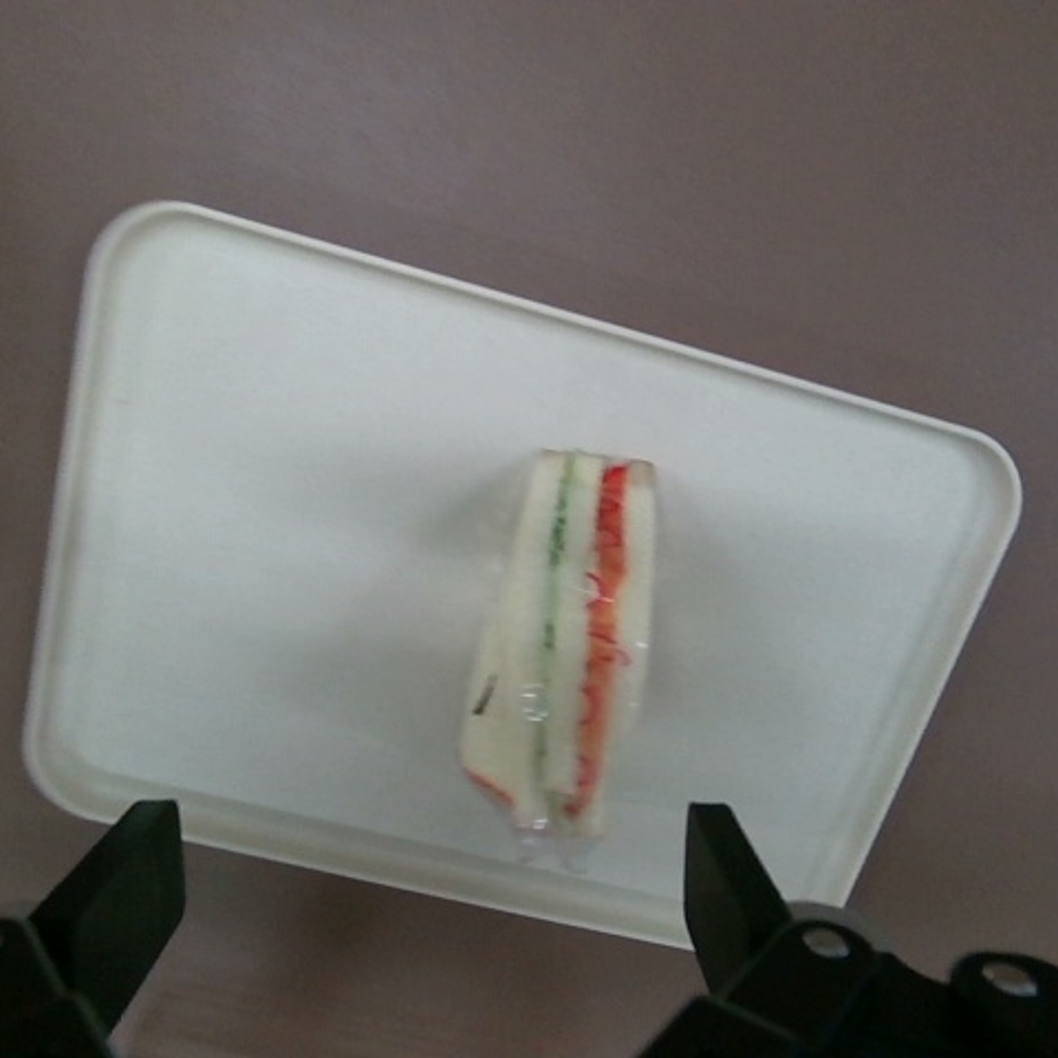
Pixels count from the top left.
If the hand sits mid-frame, which side of it, left or right, has more room to spare because of the tray at (281, 508)?
1. right
2. left
Answer: 1
Which half of the photo could you skip when looking for the part of the tray at (281, 508), left or right?
1. left
2. right
Answer: 2
